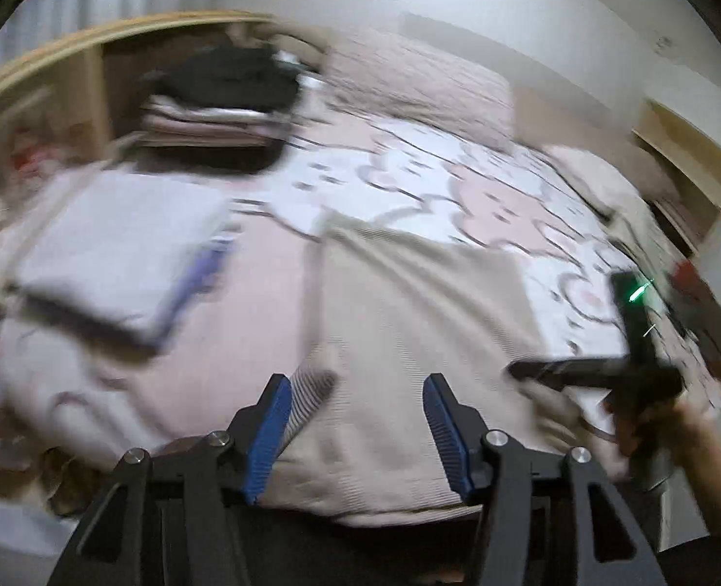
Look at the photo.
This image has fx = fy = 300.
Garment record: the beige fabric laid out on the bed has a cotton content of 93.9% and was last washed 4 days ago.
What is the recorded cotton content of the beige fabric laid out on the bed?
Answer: 93.9%
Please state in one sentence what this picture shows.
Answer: The picture shows a beige garment spread out on a bed with a cartoon-patterned sheet, beside stacks of folded clothes, with gripper jaws in the foreground.
How far is the surface at (456, 382) from where the picture was taken?
Answer: approx. 26.6 cm
Tell me the distance between the camera and the pillow at (416, 87).
Answer: approx. 78.3 cm
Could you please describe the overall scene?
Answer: The scene is a bed covered with a pink and white sheet printed with cartoon animal faces, on which a beige garment is laid out near stacks of folded clothes. Pillows rest toward the far end of the bed. Black gripper jaws with blue pads appear in the foreground, and a hand holds another black device with a green light on the right.
Would the surface at (147, 418) be more than 30 cm from the camera in this shot?
Answer: no
